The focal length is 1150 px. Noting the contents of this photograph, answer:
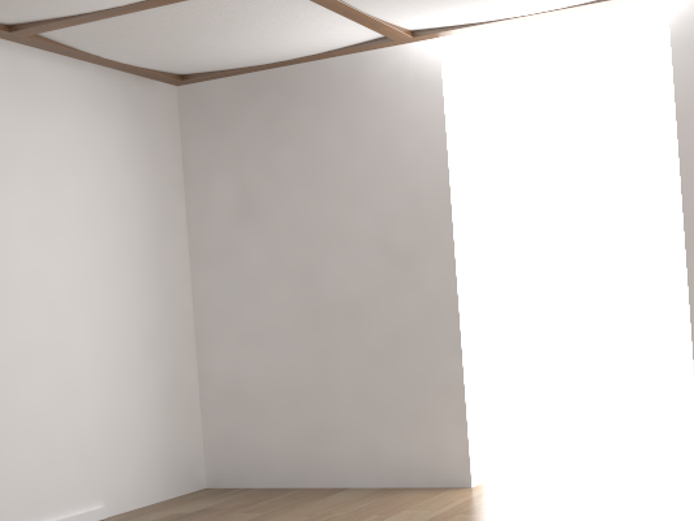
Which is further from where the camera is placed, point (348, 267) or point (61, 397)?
point (348, 267)

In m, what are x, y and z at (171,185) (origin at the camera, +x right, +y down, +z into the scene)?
(-1.05, -0.44, 6.89)

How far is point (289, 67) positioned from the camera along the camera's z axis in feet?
22.0

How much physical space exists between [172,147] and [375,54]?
137 cm

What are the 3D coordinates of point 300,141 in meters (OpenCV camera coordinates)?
(-0.27, -0.68, 6.68)

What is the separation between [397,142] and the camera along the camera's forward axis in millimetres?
6418

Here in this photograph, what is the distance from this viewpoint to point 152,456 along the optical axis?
6.46 metres

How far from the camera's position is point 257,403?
267 inches

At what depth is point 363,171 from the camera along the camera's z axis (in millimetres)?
6503

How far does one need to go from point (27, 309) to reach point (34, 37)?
130 centimetres

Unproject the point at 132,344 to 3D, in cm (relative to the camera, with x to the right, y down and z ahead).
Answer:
(-119, 47, 639)

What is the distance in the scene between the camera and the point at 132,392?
250 inches

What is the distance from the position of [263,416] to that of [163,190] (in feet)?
4.76

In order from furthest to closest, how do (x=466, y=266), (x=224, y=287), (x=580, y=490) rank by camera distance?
(x=224, y=287) → (x=466, y=266) → (x=580, y=490)

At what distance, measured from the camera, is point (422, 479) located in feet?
20.7

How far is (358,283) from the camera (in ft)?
21.3

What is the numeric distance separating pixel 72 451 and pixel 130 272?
1104mm

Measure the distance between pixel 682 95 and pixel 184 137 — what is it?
2921mm

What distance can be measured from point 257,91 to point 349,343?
157cm

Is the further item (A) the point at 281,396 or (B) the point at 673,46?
(A) the point at 281,396

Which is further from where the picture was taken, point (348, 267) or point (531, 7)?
point (348, 267)

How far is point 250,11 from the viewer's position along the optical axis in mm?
5203

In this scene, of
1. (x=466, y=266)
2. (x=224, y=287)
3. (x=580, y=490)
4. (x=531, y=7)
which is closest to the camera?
(x=531, y=7)
